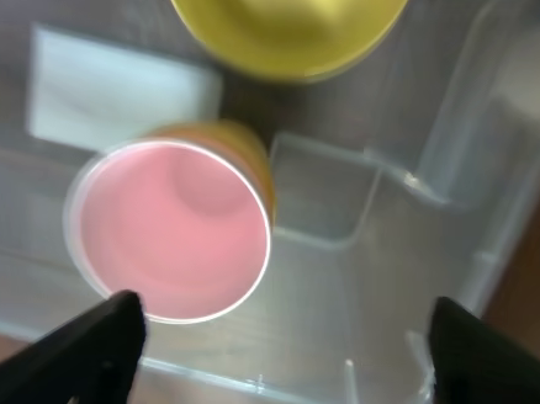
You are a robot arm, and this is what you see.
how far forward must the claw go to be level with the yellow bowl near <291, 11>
Something like 0.152 metres.
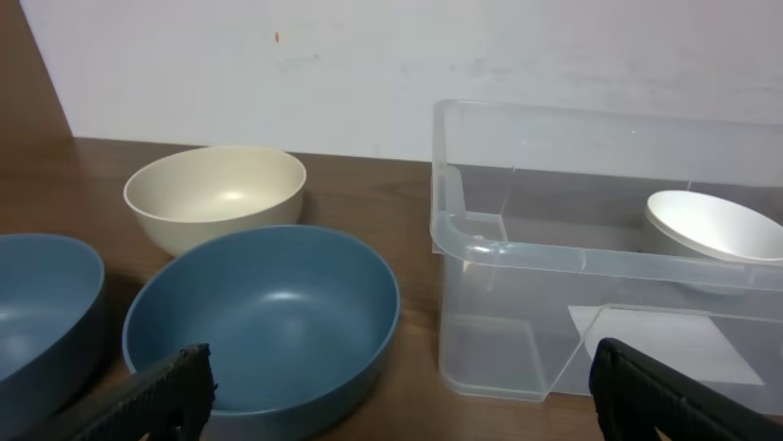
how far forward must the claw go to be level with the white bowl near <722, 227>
Something like 0.261 metres.
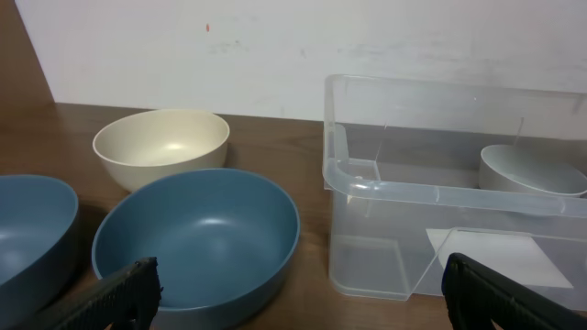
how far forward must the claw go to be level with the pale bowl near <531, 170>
Something like 0.271 metres.
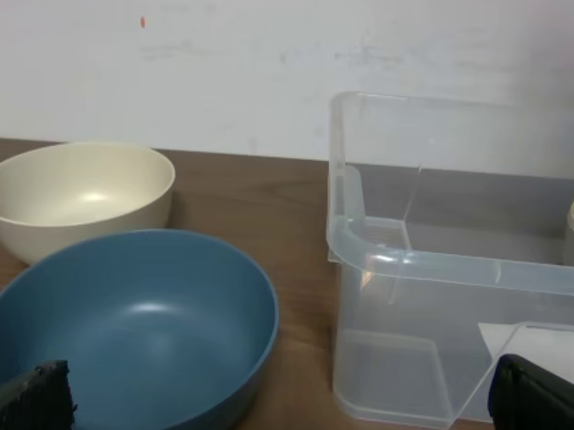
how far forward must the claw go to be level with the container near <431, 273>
Something like 0.096 metres.
